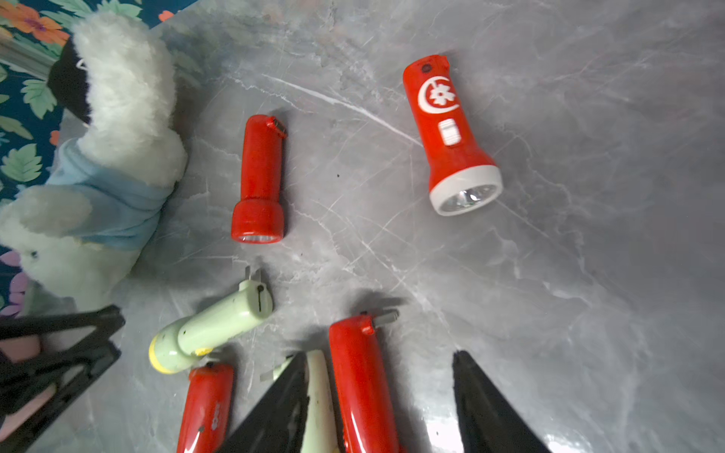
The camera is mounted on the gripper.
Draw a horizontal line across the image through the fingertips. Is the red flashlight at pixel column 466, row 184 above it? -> Yes.
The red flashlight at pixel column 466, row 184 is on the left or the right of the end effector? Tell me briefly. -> From what I can see, right.
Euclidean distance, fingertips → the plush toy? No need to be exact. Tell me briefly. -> Roughly 0.31 metres.
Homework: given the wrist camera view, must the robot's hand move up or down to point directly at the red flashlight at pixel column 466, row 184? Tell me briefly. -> Needs to go up.
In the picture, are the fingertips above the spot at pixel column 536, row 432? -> Yes.
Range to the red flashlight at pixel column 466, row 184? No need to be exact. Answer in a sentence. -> It's 0.16 metres away.
